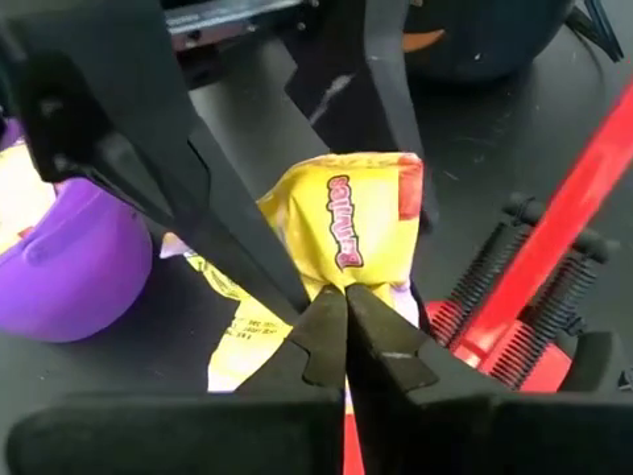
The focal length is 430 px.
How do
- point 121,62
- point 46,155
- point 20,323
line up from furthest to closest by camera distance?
point 20,323 → point 46,155 → point 121,62

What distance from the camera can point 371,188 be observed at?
0.369 ft

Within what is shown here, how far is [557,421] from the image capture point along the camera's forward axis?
3.5 centimetres

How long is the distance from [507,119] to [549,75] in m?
0.061

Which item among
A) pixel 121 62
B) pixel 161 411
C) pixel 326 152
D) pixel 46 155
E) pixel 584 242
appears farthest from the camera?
pixel 326 152

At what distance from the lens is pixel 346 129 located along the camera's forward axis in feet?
0.472

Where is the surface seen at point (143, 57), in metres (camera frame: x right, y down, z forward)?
(-0.035, -0.036, 0.084)

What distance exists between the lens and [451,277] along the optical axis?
0.275 meters

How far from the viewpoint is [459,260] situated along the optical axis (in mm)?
280

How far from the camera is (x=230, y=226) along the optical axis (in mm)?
102

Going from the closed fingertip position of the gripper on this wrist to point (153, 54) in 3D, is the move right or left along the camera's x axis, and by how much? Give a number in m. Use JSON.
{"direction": "left", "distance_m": 0.040}

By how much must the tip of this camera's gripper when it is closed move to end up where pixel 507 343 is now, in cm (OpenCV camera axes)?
(5.2, 1.4, 2.4)

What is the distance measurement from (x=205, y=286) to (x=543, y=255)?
0.221 meters

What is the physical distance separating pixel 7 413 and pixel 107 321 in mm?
82

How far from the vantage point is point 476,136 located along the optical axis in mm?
329

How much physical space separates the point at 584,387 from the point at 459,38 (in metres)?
0.245

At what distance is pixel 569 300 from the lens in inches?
5.06

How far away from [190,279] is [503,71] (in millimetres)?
284

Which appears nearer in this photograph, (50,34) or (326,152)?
(50,34)

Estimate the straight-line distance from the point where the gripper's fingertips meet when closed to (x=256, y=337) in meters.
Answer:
0.031

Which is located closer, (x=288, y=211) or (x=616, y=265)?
(x=288, y=211)

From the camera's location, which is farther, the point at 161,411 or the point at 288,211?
the point at 288,211

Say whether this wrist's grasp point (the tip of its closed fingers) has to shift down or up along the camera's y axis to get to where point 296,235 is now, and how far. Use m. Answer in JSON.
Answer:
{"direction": "up", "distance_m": 0.019}

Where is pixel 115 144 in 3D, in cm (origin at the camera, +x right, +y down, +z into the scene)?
(-4.6, -2.1, 9.6)

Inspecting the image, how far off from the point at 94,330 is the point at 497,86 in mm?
358

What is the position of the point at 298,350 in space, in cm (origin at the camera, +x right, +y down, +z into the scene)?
(-0.3, 1.8, 6.9)

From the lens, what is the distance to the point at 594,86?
34.0cm
